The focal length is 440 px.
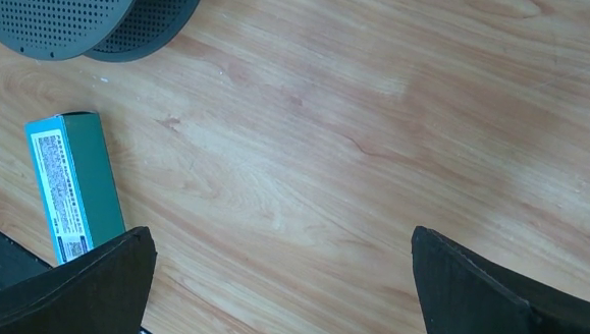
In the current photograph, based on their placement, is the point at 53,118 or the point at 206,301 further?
the point at 206,301

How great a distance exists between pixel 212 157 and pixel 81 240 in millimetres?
136

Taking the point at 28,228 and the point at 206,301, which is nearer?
the point at 206,301

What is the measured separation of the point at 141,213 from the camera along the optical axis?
1.264 ft

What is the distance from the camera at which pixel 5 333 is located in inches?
2.71

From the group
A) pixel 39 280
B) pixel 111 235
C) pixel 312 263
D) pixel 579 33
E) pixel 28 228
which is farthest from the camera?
pixel 28 228

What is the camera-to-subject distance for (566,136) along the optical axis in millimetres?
257

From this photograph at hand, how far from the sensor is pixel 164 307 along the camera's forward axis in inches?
15.61

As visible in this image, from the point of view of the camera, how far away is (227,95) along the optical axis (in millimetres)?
331

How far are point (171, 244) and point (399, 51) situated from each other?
24.5cm

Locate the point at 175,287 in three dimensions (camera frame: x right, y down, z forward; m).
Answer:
(-0.108, 0.109, 0.387)

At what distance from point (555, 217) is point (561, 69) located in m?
0.09

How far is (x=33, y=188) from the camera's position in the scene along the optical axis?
43.1 centimetres

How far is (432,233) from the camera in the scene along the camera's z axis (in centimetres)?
13.2

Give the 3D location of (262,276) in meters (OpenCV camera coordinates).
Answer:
(-0.027, 0.089, 0.351)

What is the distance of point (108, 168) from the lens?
1.257 ft

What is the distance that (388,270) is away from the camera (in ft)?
1.02

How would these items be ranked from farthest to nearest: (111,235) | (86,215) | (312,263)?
(111,235) → (86,215) → (312,263)

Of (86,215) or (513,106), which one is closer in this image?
(513,106)

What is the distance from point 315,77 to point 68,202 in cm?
22.8

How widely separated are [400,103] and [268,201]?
0.400 ft

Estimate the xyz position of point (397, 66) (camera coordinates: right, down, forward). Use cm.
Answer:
(6.5, -6.4, 28.3)

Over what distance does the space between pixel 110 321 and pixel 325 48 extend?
23.3 centimetres
